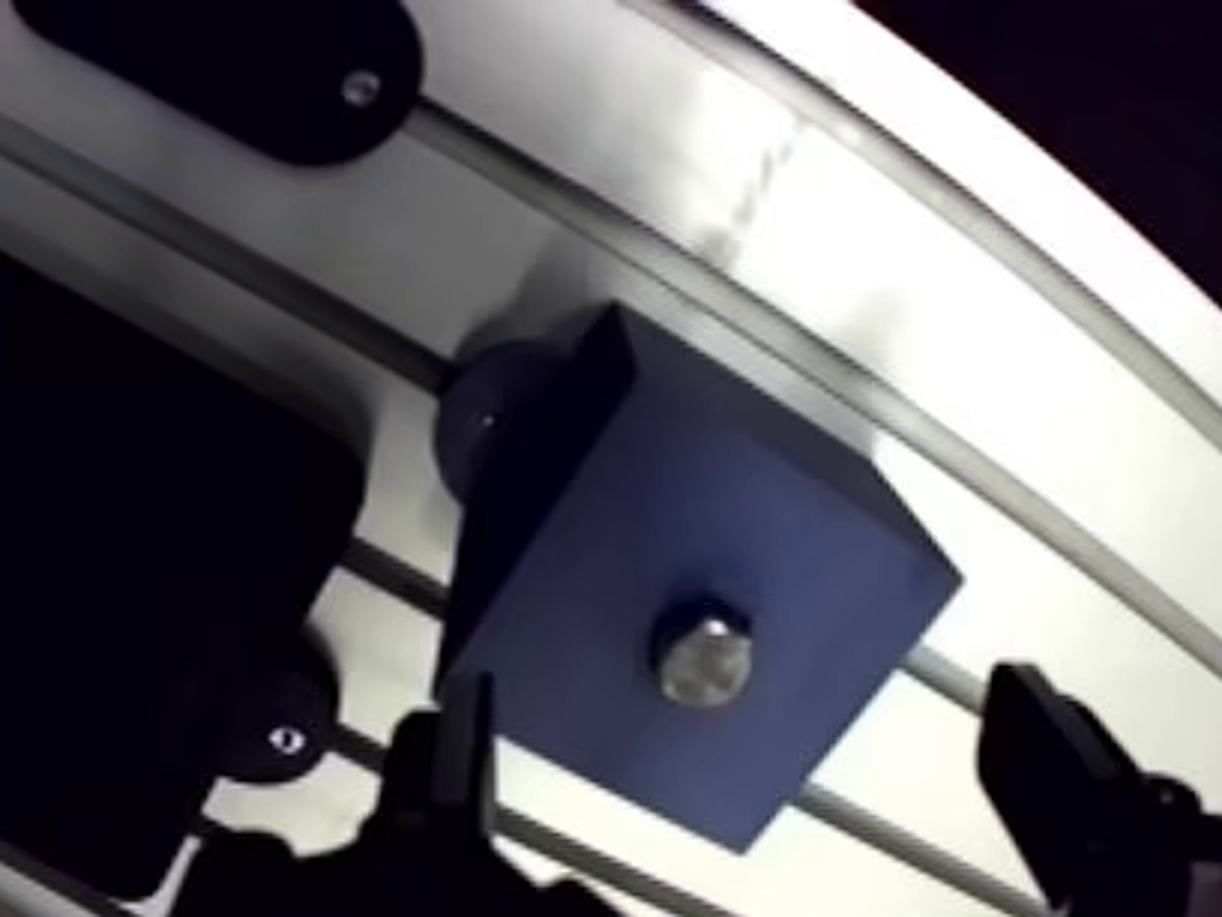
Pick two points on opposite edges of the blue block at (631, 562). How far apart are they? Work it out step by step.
Actual size ≈ 9.6 cm
Endpoints: (483, 466), (858, 708)
Size in the image = √((858 - 483)² + (708 - 466)²) = 446 px
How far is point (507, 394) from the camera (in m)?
0.25
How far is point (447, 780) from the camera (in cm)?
13.7
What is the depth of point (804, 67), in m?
0.23
